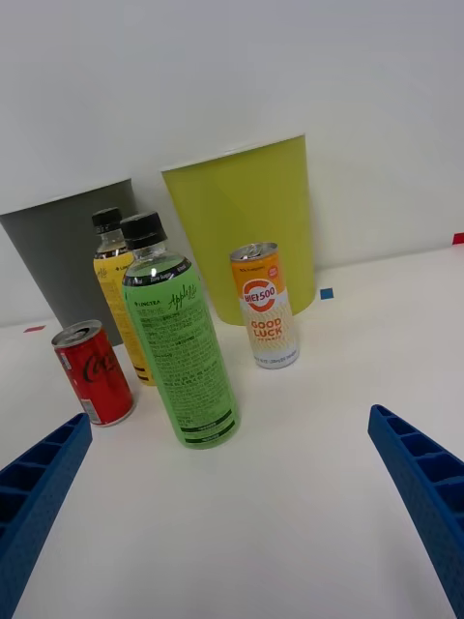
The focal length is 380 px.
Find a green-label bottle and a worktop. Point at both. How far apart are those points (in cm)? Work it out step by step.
Green-label bottle: pixel (182, 353), depth ≈ 29.7 cm
Worktop: pixel (289, 522), depth ≈ 26.0 cm
Difference in the image plane ≈ 13.8 cm
Depth difference = 29.7 - 26.0 = 3.7 cm
Distance = √(difference in the image plane² + depth difference²) = √(13.8² + 3.7²) = 14.3 cm
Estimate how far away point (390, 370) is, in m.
0.379
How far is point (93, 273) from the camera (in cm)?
52.7
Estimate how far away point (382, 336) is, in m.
0.438
